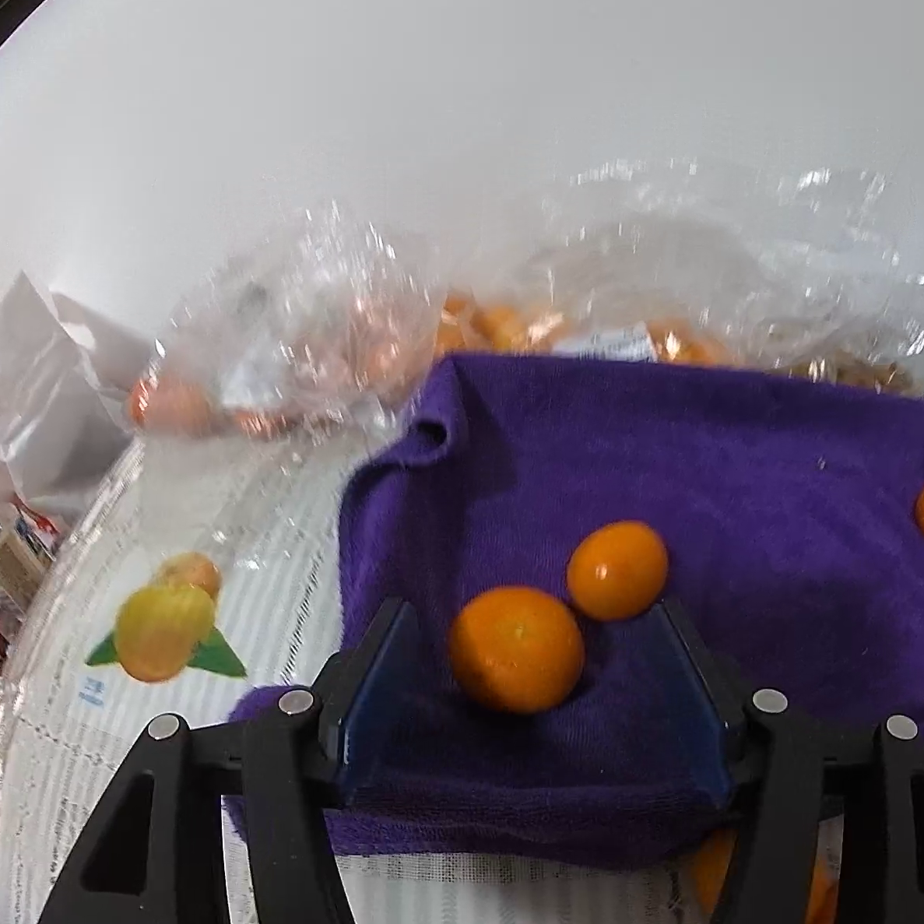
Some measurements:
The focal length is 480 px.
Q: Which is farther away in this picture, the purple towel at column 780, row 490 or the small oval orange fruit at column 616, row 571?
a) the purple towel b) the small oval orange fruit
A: a) the purple towel
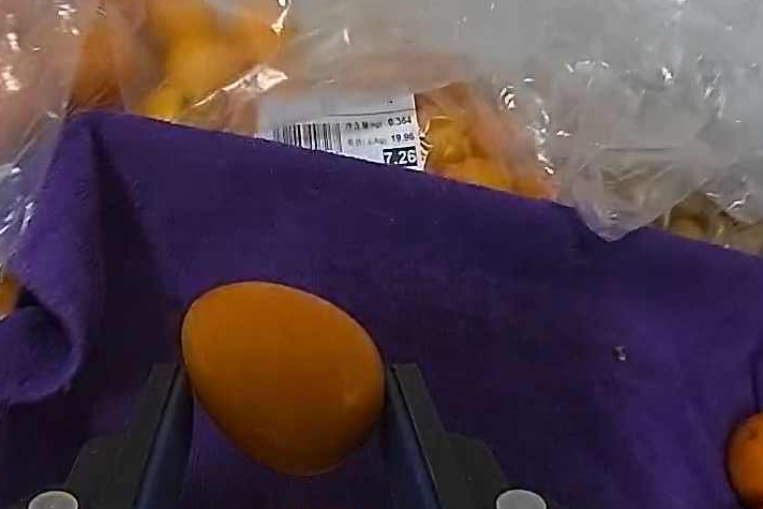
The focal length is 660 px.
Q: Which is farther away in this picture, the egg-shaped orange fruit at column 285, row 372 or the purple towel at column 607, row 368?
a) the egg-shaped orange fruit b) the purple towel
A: b) the purple towel
